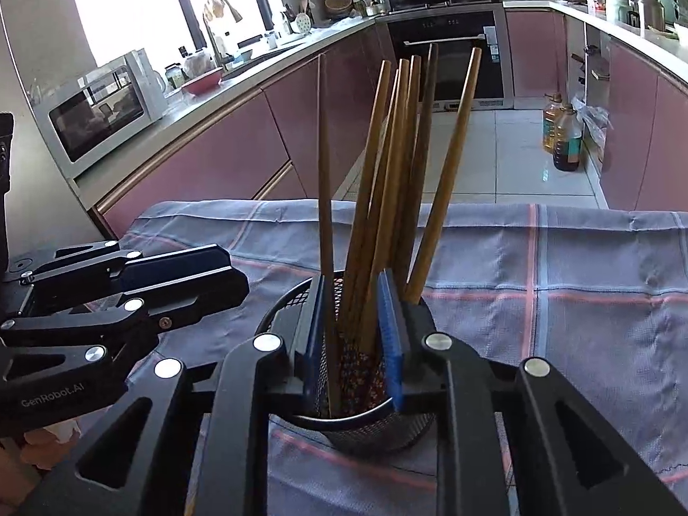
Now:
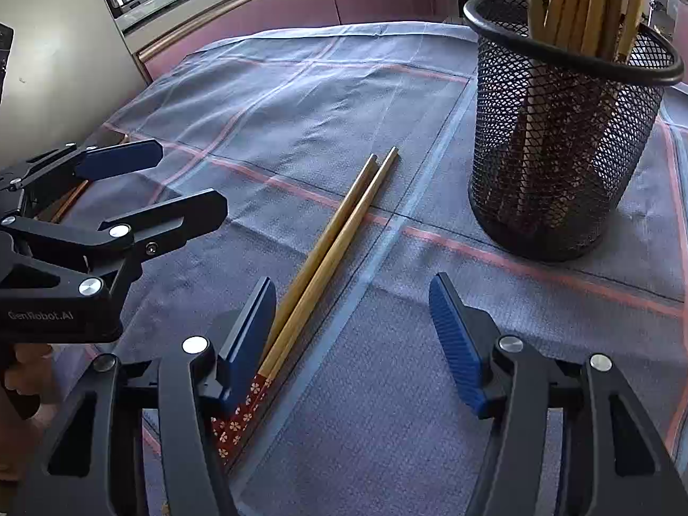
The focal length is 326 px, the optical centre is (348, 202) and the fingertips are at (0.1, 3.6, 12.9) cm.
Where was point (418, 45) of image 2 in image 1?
[308, 236]
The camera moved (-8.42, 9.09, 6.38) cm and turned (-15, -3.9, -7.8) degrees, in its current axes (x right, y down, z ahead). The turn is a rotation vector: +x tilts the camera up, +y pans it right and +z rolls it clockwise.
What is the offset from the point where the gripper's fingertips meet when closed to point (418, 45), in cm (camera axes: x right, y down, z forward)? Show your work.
Same point in image 1: (308, 236)
Lens distortion: too large to triangulate
Estimated depth ≈ 27.9 cm
Right of the camera ≈ 6.7 cm
Down from the camera ≈ -14.9 cm
From the fingertips = (right, down, depth) - fingertips = (6.7, -14.9, 27.9) - (0.1, 3.6, 12.9) = (6.6, -18.5, 15.0) cm
Is that point where the fingertips would close? no
